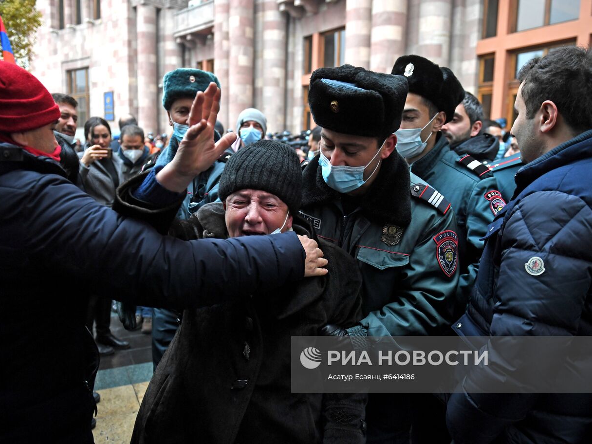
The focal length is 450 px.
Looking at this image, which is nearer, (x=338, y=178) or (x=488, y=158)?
(x=338, y=178)

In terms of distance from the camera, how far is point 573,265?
4.34 ft

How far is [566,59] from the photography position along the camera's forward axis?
1542 millimetres

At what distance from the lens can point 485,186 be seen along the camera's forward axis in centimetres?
241

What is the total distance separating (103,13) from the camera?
19002mm

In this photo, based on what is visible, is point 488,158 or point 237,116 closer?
point 488,158

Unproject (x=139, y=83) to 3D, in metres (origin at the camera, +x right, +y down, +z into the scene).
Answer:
(-6.29, -5.60, 17.87)

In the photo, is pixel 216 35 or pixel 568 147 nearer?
pixel 568 147

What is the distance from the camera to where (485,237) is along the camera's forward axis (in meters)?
1.70

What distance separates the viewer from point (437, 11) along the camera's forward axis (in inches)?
385

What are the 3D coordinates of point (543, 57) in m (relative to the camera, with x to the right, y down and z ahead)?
(0.91, -0.60, 1.65)

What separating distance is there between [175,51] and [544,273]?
62.1 ft

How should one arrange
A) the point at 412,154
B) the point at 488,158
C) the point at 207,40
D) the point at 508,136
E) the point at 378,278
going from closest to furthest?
the point at 378,278
the point at 412,154
the point at 488,158
the point at 508,136
the point at 207,40

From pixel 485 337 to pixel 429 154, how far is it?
123cm

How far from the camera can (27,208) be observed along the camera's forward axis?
1048mm

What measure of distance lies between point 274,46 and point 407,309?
542 inches

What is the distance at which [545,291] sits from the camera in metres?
1.33

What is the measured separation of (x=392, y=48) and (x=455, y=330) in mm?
9539

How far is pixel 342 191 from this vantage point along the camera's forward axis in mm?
1902

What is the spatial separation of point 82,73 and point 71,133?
2009 cm

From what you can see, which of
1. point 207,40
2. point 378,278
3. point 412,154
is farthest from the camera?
point 207,40

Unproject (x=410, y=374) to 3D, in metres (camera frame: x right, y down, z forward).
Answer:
(0.47, 0.63, 1.83)

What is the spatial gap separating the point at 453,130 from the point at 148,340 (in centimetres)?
346
